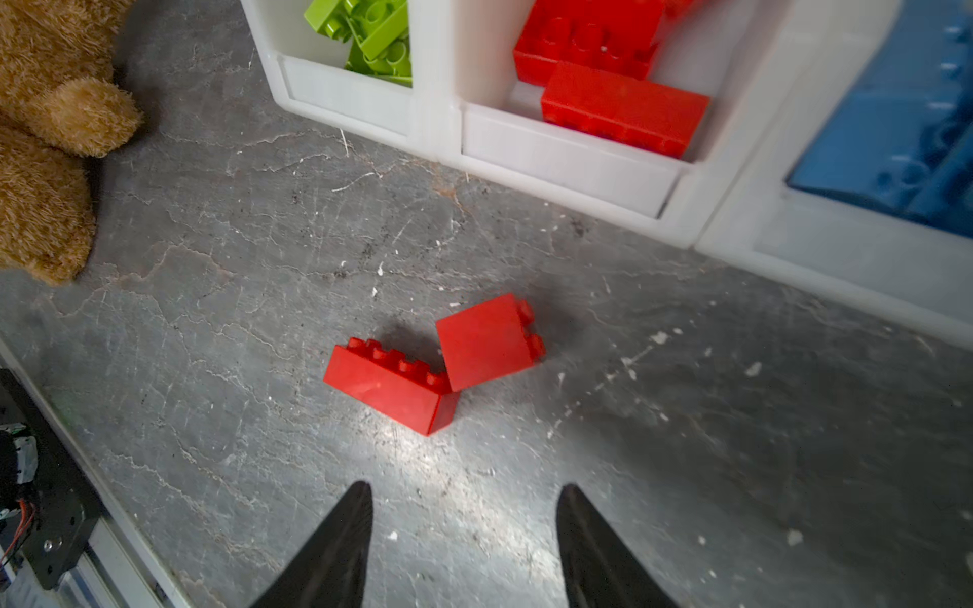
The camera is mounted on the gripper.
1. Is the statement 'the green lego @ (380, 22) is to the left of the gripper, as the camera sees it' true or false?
true
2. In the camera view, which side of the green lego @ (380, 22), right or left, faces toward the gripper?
right
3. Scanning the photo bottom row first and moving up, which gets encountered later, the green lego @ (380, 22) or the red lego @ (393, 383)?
the green lego
